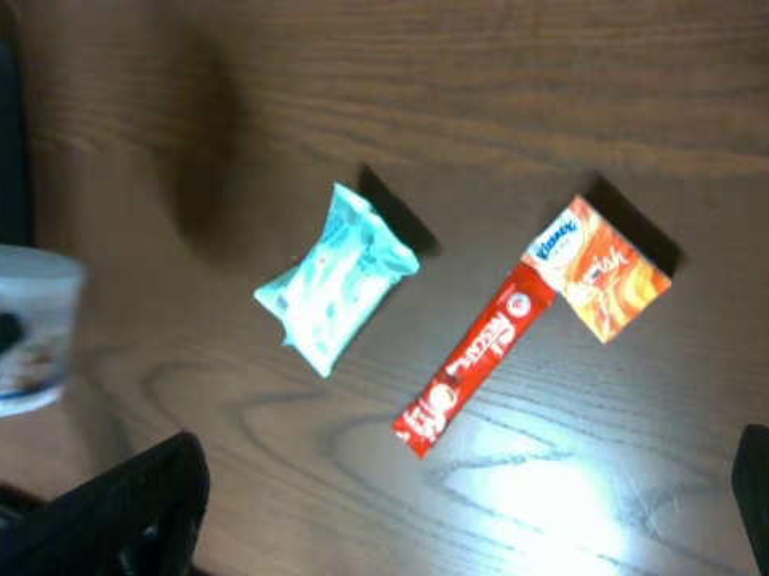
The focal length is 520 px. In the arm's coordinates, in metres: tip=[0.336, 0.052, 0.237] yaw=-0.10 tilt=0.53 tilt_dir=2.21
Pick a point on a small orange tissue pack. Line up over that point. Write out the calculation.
Small orange tissue pack: at (588, 263)
Going straight down, the gripper lands at: (602, 331)
Error right in the image: about -0.008 m
Error up in the image: about 0.039 m
Image right, in the arm's axes = (cos(yaw), sin(yaw)) = (cos(-0.10), sin(-0.10)) = (0.995, -0.100)
Image up, in the arm's axes = (-sin(yaw), cos(yaw)) = (0.100, 0.995)
Move = error right * image right + error up * image up = -0.008 * (0.995, -0.100) + 0.039 * (0.100, 0.995) = (-0.004, 0.040) m
Goal = tip + move = (0.336, 0.052) + (-0.004, 0.040) = (0.332, 0.092) m
Length of the move = sqrt((-0.004)^2 + 0.040^2) = 0.040 m
Lined up to begin with (within 0.02 m)? 0.040 >= 0.02, so no
